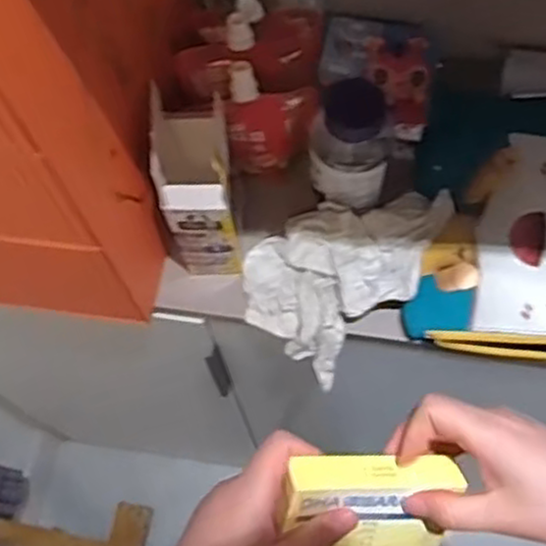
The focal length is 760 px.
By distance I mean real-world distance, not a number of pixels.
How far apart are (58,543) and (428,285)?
89.1 cm

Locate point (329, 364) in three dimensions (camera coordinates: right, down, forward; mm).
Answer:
(47, 76, 628)

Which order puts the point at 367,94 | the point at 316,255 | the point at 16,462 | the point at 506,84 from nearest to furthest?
the point at 367,94, the point at 316,255, the point at 506,84, the point at 16,462

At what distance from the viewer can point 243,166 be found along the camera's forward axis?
0.643 m

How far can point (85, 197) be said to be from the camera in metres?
0.460

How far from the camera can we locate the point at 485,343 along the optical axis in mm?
585

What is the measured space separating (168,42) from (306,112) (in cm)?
12.0

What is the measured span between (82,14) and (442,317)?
347 mm

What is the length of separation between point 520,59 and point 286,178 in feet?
0.792

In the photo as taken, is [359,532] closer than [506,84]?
Yes

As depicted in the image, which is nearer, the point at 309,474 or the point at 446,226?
the point at 309,474

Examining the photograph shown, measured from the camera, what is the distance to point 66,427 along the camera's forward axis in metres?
1.363

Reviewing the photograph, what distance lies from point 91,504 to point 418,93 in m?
1.082

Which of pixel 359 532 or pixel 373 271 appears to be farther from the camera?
pixel 373 271

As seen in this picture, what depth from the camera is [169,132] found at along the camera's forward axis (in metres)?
0.593

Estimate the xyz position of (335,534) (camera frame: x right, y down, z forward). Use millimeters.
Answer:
(35, 145, 418)

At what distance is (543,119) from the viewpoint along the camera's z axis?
635 millimetres

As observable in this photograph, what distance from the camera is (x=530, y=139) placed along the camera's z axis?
622 mm

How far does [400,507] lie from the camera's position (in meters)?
0.433

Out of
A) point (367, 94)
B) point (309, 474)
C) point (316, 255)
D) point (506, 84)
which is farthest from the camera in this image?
point (506, 84)

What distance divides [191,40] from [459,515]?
421mm

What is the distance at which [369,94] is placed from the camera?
0.563 m

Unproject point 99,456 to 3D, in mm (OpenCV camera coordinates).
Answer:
(-322, 341, 1416)
